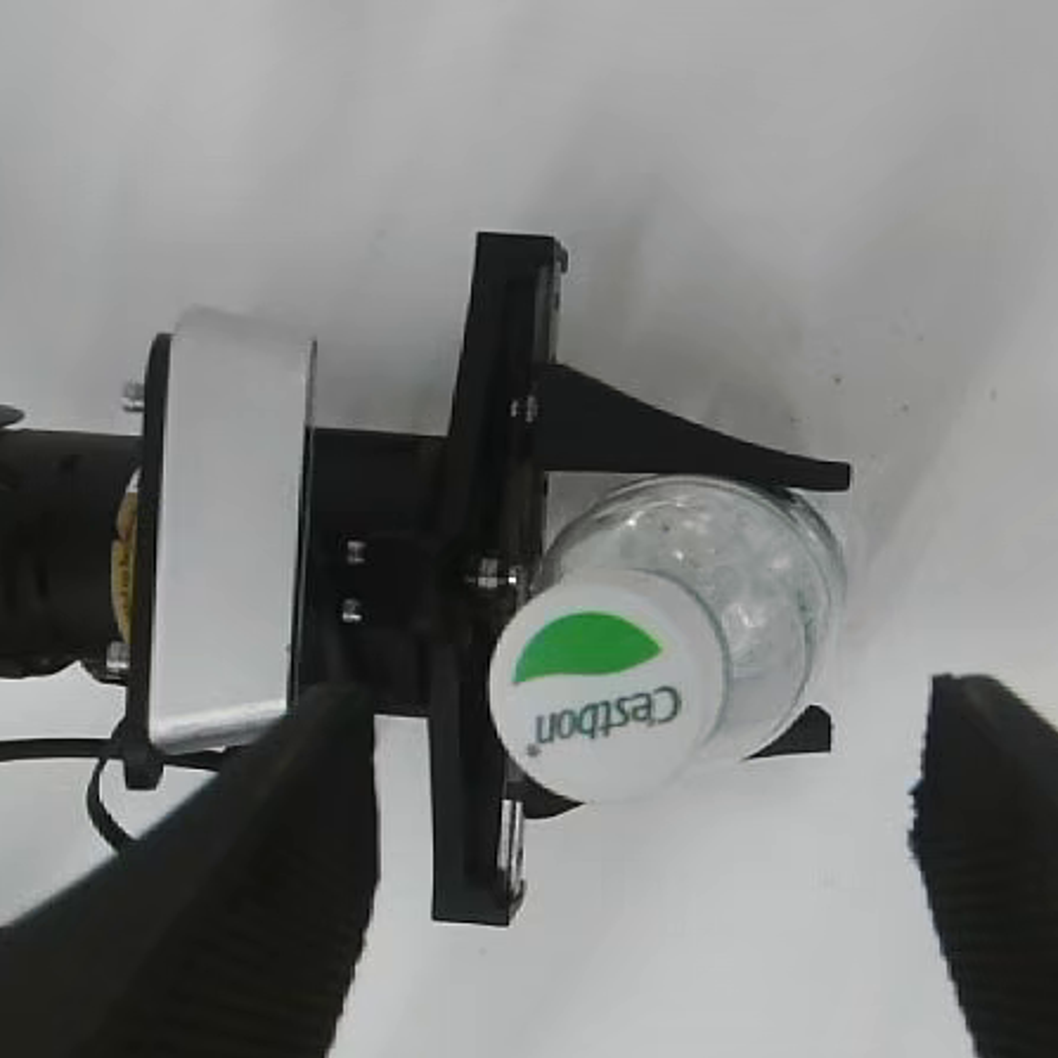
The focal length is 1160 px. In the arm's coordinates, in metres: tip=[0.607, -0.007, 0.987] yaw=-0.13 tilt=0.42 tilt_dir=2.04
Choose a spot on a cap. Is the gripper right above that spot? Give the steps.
Cap: at (607, 687)
Spot straight below the gripper: (710, 694)
Offset right in the picture ~ -0.013 m
Offset up in the picture ~ 0.000 m
Picture right, in the arm's axes = (cos(yaw), sin(yaw)) = (cos(-0.13), sin(-0.13)) = (0.992, -0.130)
Picture up, in the arm's axes = (-sin(yaw), cos(yaw)) = (0.130, 0.992)
Move = offset right * picture right + offset up * picture up = -0.013 * (0.992, -0.130) + 0.000 * (0.130, 0.992) = (-0.013, 0.002) m
Goal = tip + move = (0.607, -0.007) + (-0.013, 0.002) = (0.594, -0.005) m
Distance to move = sqrt((-0.013)**2 + 0.002**2) = 0.013 m
Lined up (within 0.02 m)? 0.013 < 0.02, so yes
